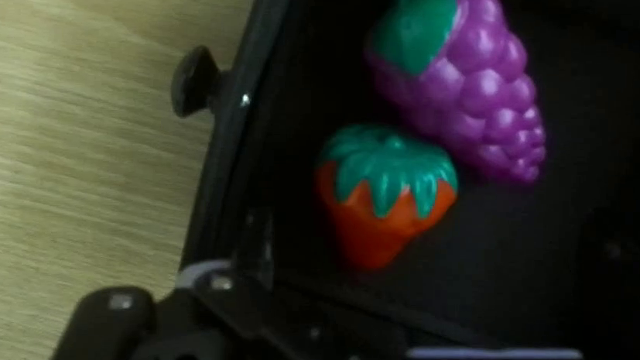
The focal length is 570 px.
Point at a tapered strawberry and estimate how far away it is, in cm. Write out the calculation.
Pixel: (378, 204)
Edges: (333, 221), (427, 143)
Span in the image = √((427 − 333)² + (221 − 143)²) = 122 px
True span ≈ 3.9 cm
Distance from the camera = focal length × true span / span in the image = 570 × 3.9 / 122 = 18.2 cm
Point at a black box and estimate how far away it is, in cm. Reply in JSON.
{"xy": [603, 117], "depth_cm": 21.2}
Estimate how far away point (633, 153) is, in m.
0.213
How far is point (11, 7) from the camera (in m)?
0.212
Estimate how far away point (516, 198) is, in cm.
21.6
